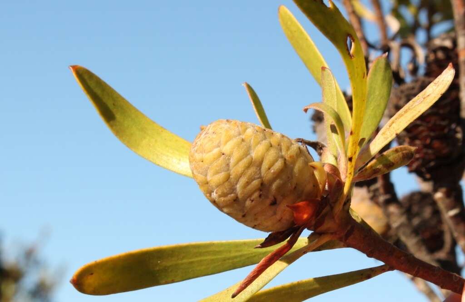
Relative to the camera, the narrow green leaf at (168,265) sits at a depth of 204 mm.
